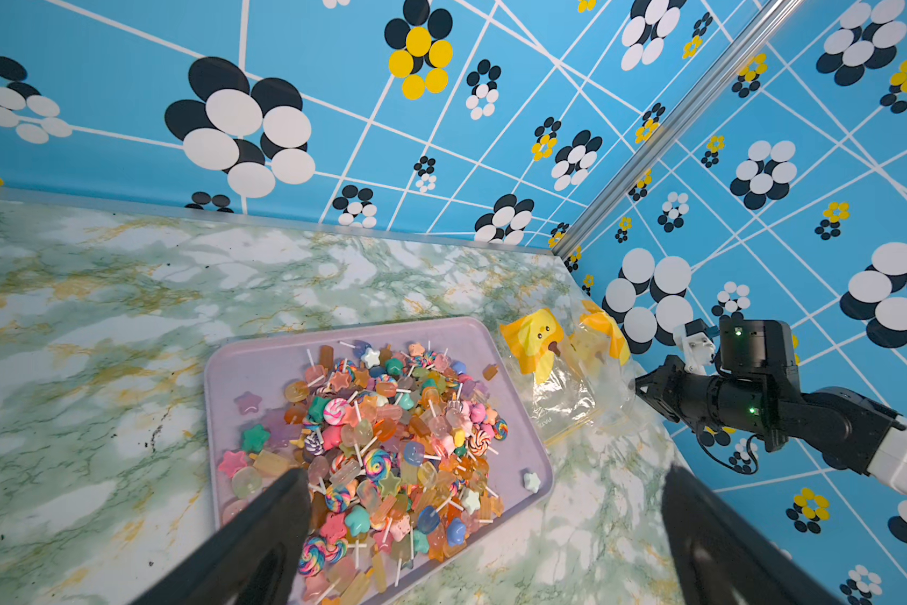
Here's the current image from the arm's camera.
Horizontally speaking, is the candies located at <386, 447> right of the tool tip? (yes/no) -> no
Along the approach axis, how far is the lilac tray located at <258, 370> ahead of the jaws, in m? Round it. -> 0.25 meters more.
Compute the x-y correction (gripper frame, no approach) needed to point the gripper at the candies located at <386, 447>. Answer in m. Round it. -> It's 0.10 meters left and 0.23 meters down in the gripper's frame.
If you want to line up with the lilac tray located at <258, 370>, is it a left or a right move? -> Pretty sure it's left.
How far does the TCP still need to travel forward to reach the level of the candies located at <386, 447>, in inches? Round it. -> Estimated 8 inches.
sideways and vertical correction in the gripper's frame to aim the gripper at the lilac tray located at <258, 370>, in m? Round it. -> Move 0.24 meters left and 0.17 meters down.
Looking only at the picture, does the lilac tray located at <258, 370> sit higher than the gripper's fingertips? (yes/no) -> Yes.
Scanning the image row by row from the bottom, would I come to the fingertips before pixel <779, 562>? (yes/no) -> No.
